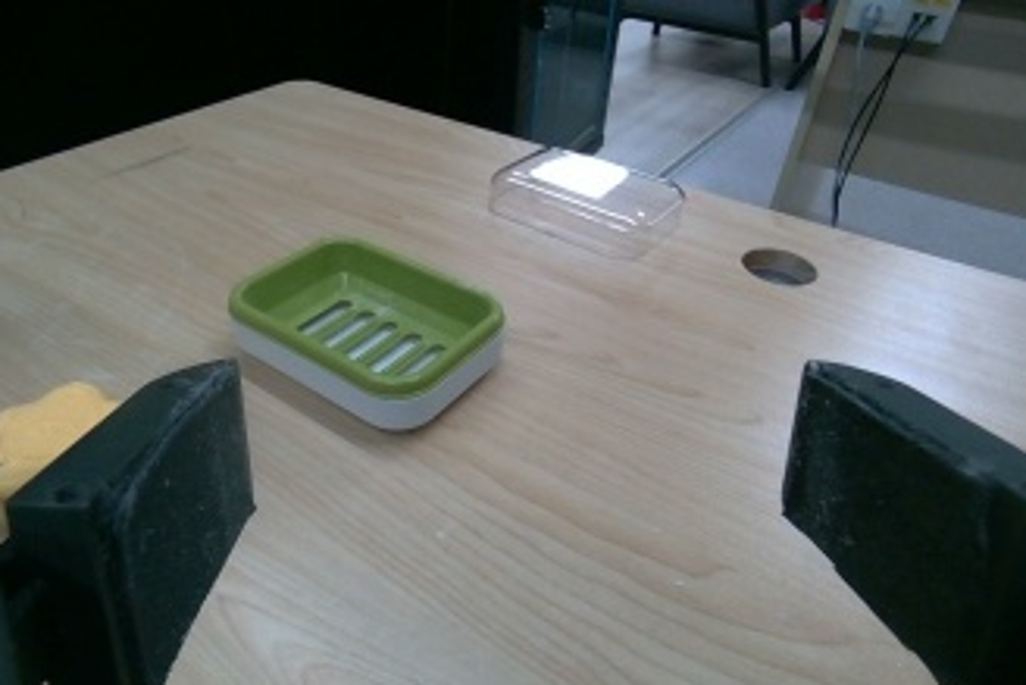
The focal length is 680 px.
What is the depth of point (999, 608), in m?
0.065
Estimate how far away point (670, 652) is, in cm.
24.5
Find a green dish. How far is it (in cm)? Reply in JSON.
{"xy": [367, 326], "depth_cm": 37.7}
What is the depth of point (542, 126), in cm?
205.1
